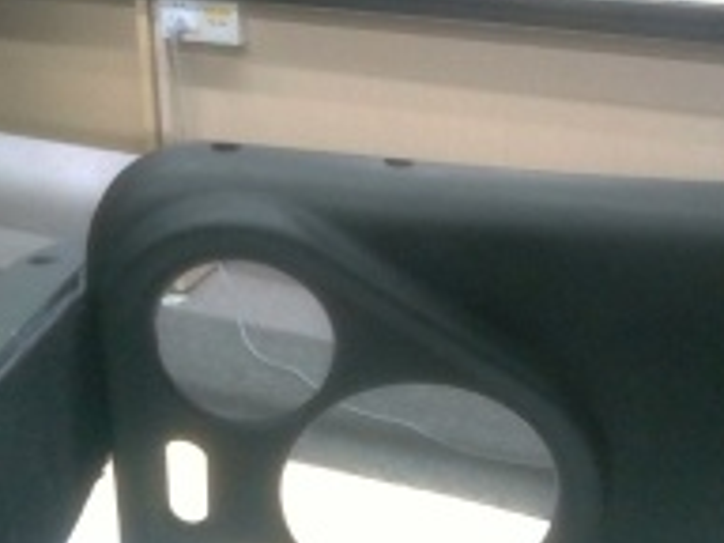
Depth comparison of point (20, 92) and point (412, 439): the farther is point (20, 92).
The distance between the lens and point (194, 118) is 1.69 m.
Seen from the camera, point (1, 209) lies at a depth of 2.29 m.
From the lens, point (586, 390) is about 0.08 m away.
The estimated depth of point (99, 50) from the camera is 1.67 m.
In the real scene, point (20, 92) and point (586, 390) are separated by 1.91 m, point to point.
Point (115, 96) is at a depth of 1.71 m.
